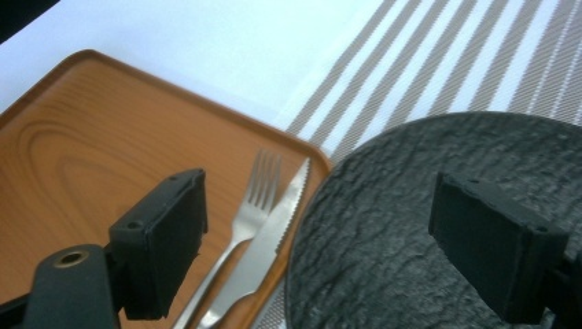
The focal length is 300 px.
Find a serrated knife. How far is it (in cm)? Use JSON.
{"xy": [245, 278], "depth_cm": 18.6}
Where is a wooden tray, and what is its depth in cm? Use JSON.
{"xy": [106, 129], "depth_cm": 29.3}
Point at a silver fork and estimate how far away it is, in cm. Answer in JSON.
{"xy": [255, 207], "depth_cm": 21.0}
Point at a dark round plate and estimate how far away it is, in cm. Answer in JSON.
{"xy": [375, 278], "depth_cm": 16.1}
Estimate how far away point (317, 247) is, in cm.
17.1
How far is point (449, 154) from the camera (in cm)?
18.2
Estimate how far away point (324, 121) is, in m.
0.237
